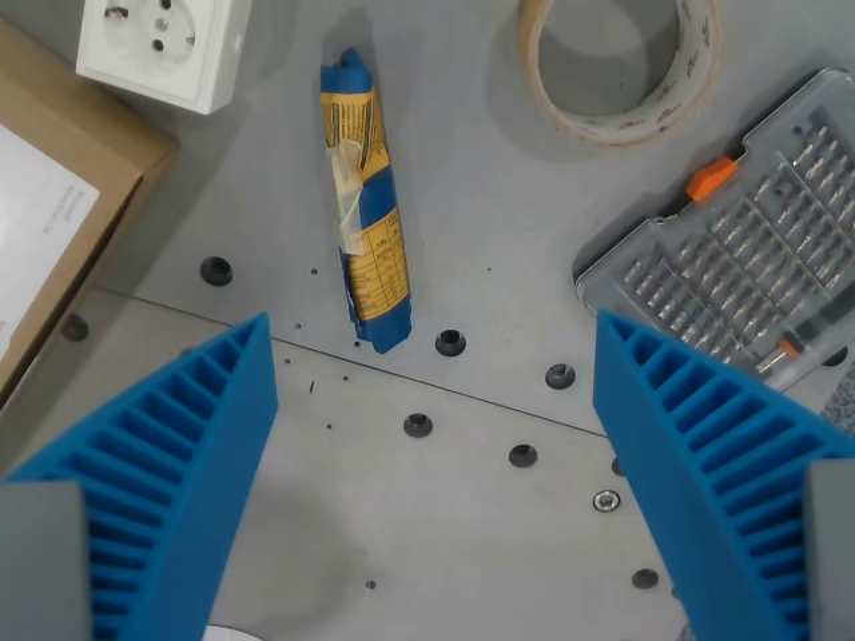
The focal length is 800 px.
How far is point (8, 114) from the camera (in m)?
0.356
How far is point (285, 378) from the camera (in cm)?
48.6
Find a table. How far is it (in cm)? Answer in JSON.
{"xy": [469, 227], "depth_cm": 44.6}
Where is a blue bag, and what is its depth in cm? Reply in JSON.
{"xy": [362, 202], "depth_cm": 40.6}
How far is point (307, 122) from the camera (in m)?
0.421
